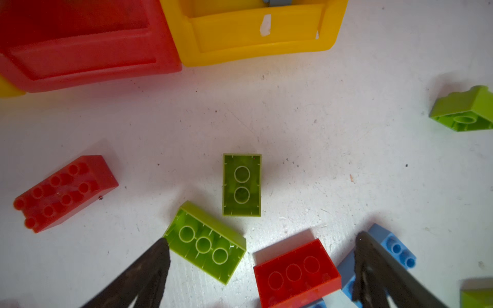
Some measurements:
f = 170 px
How far back from the lens is the blue lego at <384, 236> (centimeters)?
Answer: About 15 centimetres
how long is the thing, the lime green lego at <201, 239>
Give it in centimeters.
Answer: About 6 centimetres
Tell me the distance from the camera to the red container at <69, 43>. Give it in centimeters.
Answer: About 11 centimetres
